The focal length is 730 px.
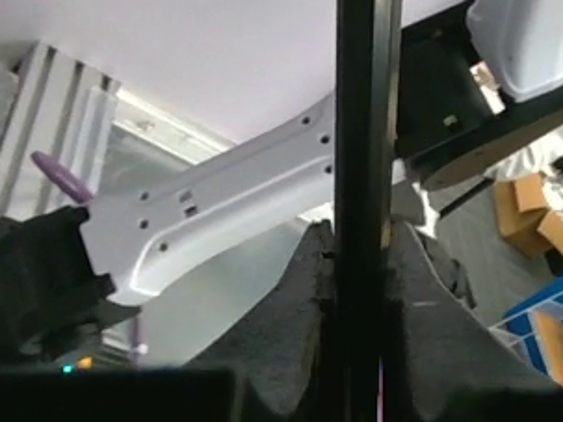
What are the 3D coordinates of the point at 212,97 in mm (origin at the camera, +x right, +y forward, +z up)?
(-73, 794, 123)

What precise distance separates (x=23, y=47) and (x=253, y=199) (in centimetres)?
39.9

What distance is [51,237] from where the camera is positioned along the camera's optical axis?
1.516 feet

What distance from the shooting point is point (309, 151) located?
0.438m

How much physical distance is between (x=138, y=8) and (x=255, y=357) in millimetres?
664

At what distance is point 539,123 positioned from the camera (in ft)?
1.358

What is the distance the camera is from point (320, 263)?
0.118 metres

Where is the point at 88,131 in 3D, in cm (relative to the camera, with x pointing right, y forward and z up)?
(-18.1, 71.3, 7.7)

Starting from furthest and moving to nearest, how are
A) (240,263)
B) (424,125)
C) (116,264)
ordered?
(240,263) → (116,264) → (424,125)

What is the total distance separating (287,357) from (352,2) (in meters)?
0.044

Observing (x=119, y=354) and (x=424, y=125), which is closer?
(x=424, y=125)

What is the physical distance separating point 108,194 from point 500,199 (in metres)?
2.767

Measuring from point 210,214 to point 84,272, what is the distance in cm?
8.3

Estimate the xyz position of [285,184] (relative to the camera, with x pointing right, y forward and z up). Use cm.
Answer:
(0.3, 43.9, 1.6)

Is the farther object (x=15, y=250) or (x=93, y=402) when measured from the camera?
(x=15, y=250)

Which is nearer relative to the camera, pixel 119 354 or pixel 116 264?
pixel 116 264

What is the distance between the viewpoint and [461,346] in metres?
0.084

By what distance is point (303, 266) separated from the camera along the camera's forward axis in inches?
4.62

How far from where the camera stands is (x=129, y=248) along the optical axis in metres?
0.452

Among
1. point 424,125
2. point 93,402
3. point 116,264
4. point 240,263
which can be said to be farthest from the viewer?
point 240,263

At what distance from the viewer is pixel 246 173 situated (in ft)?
1.467

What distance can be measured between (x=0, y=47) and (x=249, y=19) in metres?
0.242

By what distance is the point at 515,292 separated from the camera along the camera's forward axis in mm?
2797
